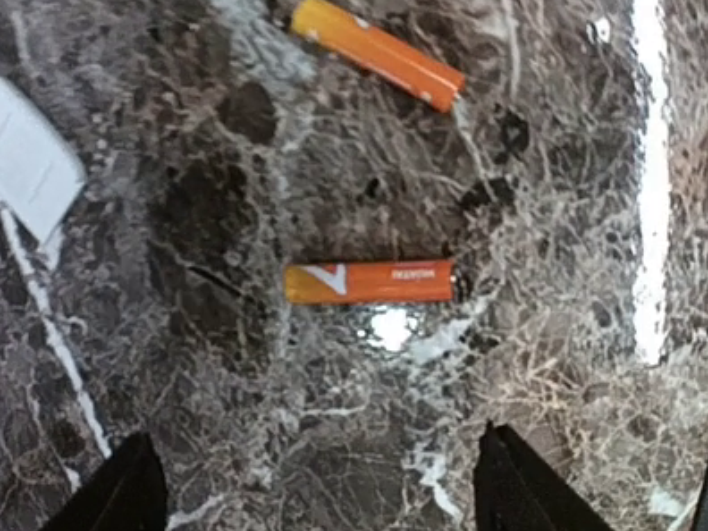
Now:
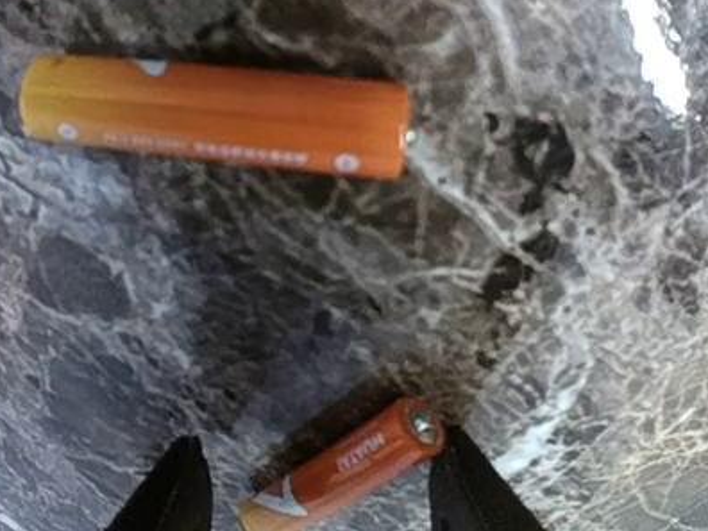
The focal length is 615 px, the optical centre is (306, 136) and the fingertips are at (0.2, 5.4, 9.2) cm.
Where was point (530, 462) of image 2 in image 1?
[443, 352]
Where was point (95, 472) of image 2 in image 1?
[159, 260]
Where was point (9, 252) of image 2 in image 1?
[220, 83]
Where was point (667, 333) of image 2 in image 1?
[552, 282]
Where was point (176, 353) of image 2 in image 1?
[280, 178]
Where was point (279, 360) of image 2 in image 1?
[337, 203]
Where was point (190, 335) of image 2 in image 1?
[296, 168]
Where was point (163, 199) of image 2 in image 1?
[329, 84]
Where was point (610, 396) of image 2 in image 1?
[507, 315]
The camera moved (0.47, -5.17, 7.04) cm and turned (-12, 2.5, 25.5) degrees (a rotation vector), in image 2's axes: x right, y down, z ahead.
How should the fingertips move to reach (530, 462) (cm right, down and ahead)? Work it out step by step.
In image 1: (443, 352)
Lens distortion: too large to triangulate
Depth by eye ≈ 9.3 cm
Right of the camera ≈ 3.9 cm
Down from the camera ≈ 5.7 cm
From the fingertips = (right, down, depth) − fingertips = (3.9, 5.7, 9.3) − (0.2, 5.4, 9.2) = (3.7, 0.3, 0.1) cm
Between the fingers? maybe
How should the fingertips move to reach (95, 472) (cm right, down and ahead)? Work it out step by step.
In image 1: (159, 260)
Lens distortion: too large to triangulate
Depth by eye ≈ 10.9 cm
Right of the camera ≈ -4.4 cm
Down from the camera ≈ 7.0 cm
From the fingertips = (right, down, depth) − fingertips = (-4.4, 7.0, 10.9) − (0.2, 5.4, 9.2) = (-4.6, 1.6, 1.7) cm
Between the fingers? no
